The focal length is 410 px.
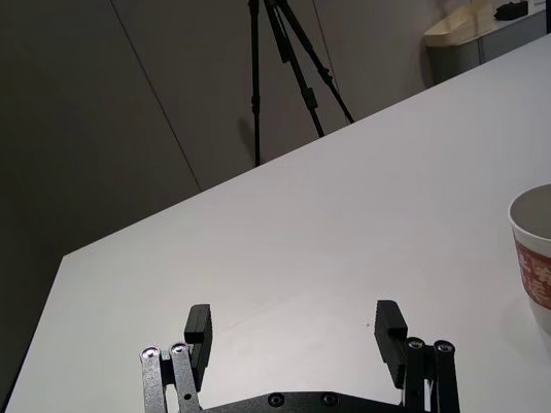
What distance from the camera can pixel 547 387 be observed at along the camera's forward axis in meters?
0.323

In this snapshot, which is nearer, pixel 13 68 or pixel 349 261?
pixel 349 261

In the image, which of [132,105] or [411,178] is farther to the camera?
[132,105]

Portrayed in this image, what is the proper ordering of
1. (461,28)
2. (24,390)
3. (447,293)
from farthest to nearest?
(461,28), (24,390), (447,293)

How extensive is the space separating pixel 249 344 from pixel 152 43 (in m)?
3.058

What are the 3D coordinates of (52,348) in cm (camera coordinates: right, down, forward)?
(-37.9, 24.1, 67.7)

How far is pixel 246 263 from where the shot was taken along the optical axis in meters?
0.662

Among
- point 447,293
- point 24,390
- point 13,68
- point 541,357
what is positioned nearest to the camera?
point 541,357

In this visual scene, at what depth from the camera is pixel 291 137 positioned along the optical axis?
3738 millimetres

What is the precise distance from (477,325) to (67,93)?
3232mm

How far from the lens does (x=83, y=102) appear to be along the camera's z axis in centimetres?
303.5

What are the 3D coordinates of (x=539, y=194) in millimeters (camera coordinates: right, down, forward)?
(237, -11, 361)

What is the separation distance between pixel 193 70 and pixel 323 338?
3163 mm

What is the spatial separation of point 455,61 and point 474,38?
29.4 cm

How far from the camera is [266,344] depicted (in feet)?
1.579

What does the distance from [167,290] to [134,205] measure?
10.103 ft

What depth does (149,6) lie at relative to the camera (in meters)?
2.946

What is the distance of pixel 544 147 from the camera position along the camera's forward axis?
610mm

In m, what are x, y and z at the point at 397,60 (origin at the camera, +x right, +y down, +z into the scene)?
(1.232, -1.481, 4.113)

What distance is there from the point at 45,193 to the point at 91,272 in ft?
8.879

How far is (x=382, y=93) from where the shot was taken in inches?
166.41

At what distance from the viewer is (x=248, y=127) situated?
12.190 feet

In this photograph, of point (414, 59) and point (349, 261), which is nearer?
point (349, 261)
